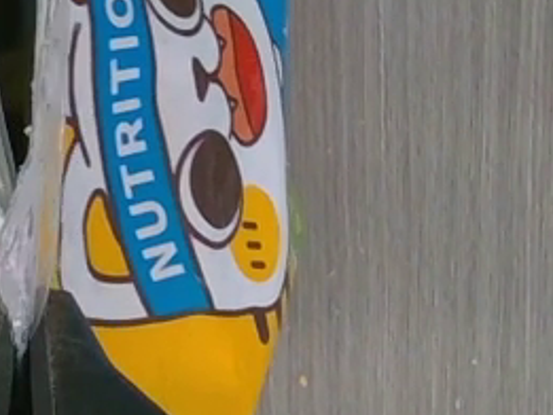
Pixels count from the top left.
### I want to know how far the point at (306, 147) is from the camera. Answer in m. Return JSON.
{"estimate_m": 0.418}

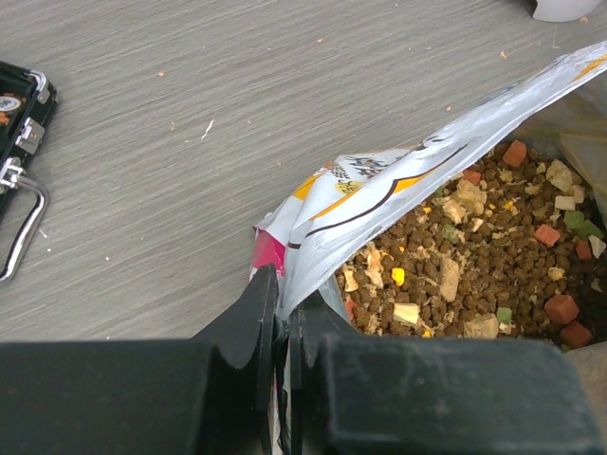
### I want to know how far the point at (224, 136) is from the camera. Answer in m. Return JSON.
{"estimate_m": 0.413}

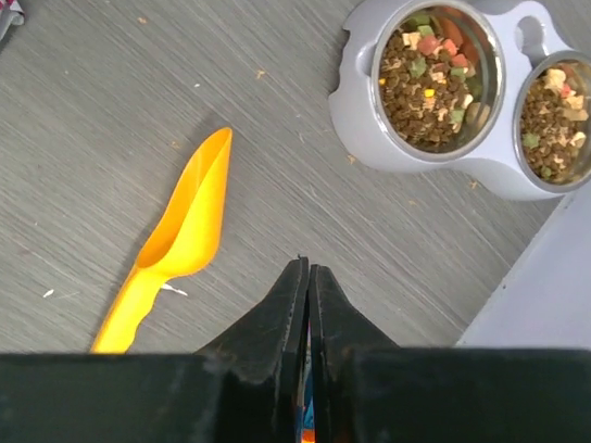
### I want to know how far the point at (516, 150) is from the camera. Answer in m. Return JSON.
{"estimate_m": 0.420}

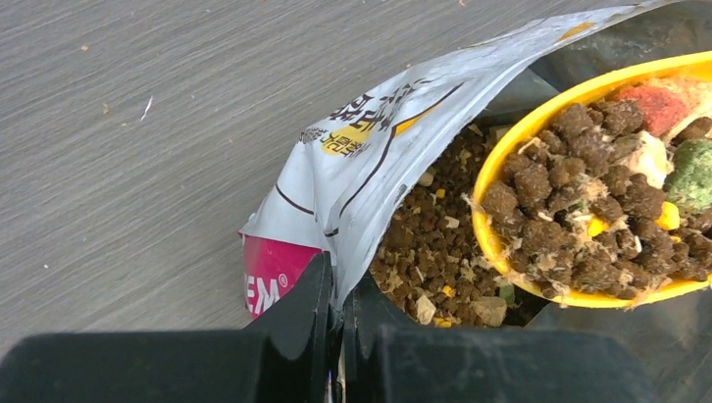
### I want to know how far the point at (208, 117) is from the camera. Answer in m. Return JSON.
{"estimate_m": 0.388}

